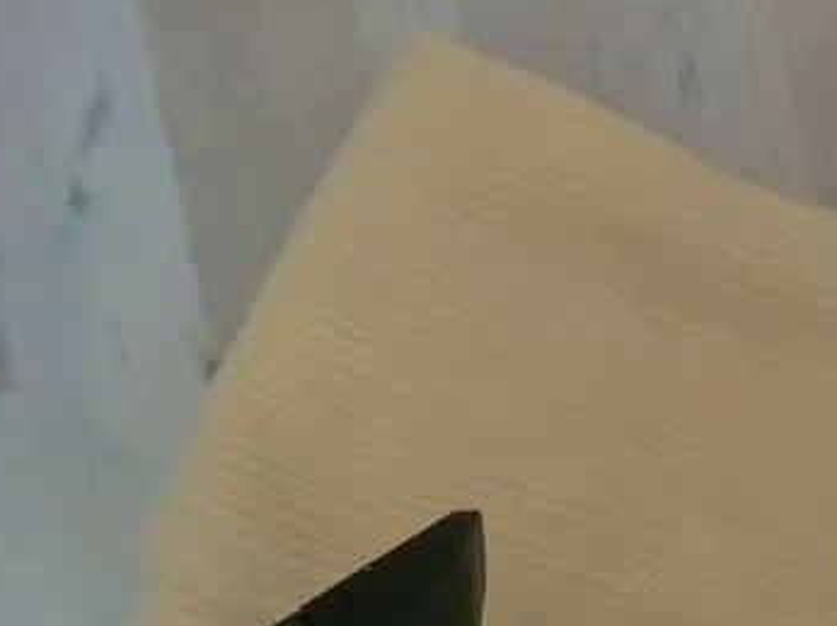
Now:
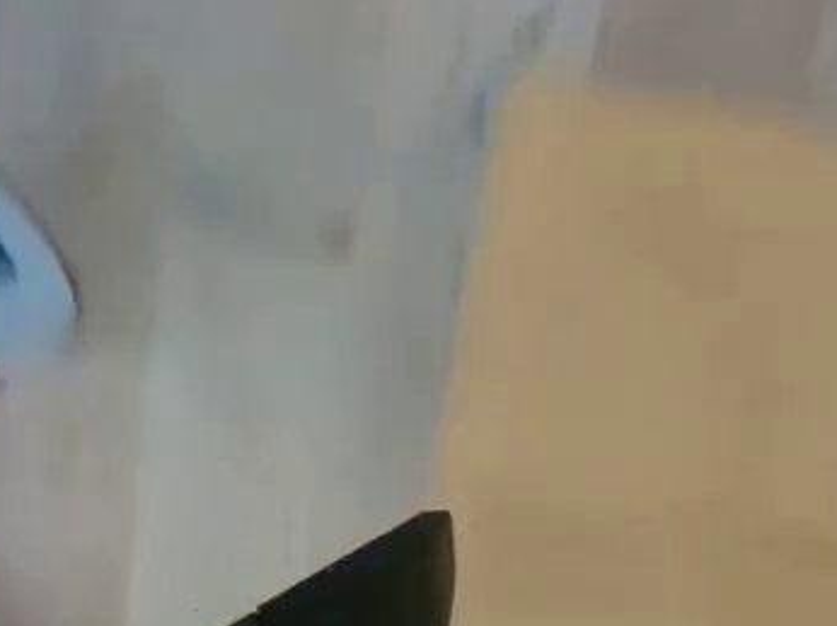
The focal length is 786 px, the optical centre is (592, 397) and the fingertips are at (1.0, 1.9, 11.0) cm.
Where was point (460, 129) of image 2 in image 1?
[74, 217]
